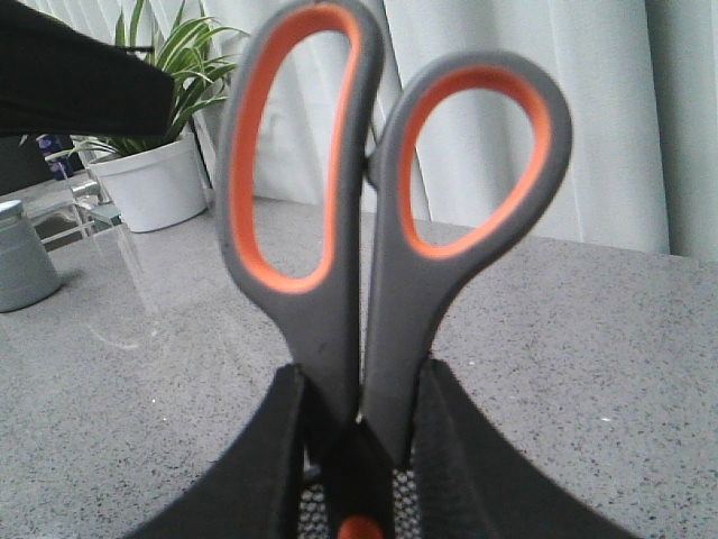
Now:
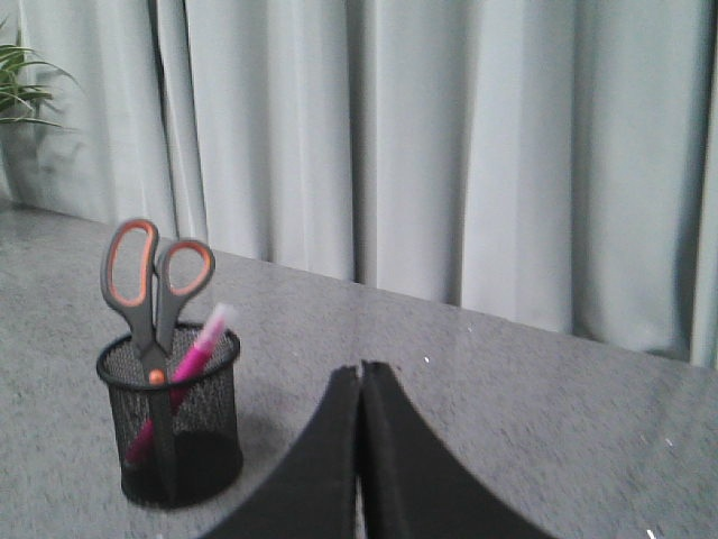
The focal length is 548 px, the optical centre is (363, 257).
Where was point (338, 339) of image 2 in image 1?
[685, 380]
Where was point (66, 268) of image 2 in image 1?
hidden
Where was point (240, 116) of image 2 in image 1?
[455, 24]
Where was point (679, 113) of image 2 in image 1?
out of view
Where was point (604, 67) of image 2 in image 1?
out of view
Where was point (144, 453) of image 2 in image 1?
out of view
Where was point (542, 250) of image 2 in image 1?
out of view
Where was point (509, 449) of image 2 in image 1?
out of view
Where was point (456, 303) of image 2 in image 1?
out of view
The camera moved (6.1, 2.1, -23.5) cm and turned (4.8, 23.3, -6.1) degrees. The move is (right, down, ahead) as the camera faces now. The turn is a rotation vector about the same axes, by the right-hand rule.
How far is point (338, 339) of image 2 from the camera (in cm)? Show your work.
In image 1: (685, 380)
Lens distortion: small
With the camera's turn undone = (685, 380) rotated by (-4.8, -23.3, 6.1) degrees = (421, 429)
Parallax in y = 429 - 339 = 90 px
Pixels from centre = 429 - 257 = 172 px
Depth = (focal length * move down - pixels from centre * move ahead) / parallax = (548 * 2.1 - 172 * (-23.5)) / 90 = (1150.8 - (-4042)) / 90 = 5192.8 / 90 = 57.7 cm
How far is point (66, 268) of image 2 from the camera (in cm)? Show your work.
In image 1: hidden, so can't triangulate
Estimated depth: about 76.4 cm
